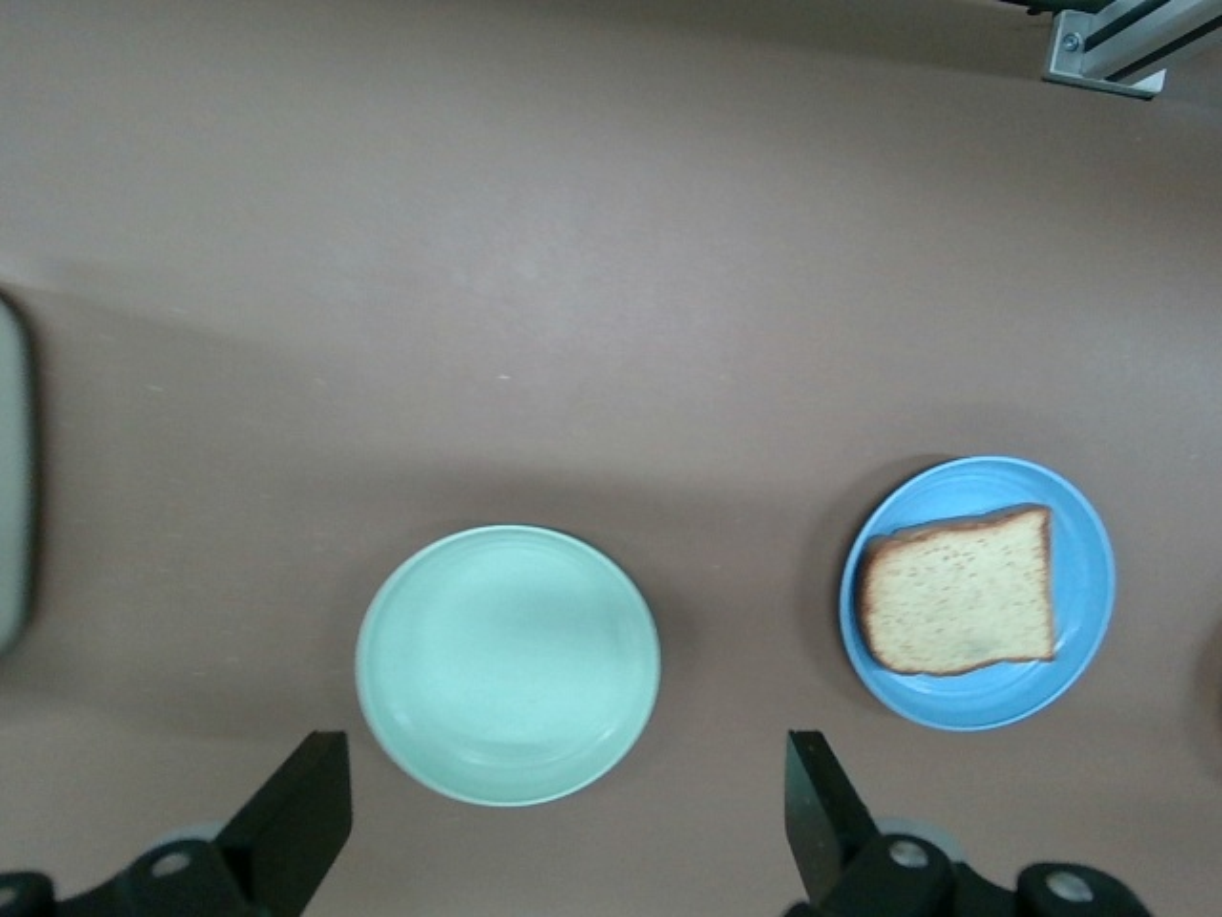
### which one is shorter in length in real life, the blue plate seen at (986, 698) or the bread slice?
the bread slice

### Please say which way the bread slice must be moved horizontally for it to be centred in this photo.
left

### Camera directions only: what left/right, up/down and forward/back move takes the blue plate seen at (986, 698) to the bread slice seen at (957, 591)? Measure in centimetres.
left: 3.2 cm; up: 8.2 cm; back: 2.2 cm

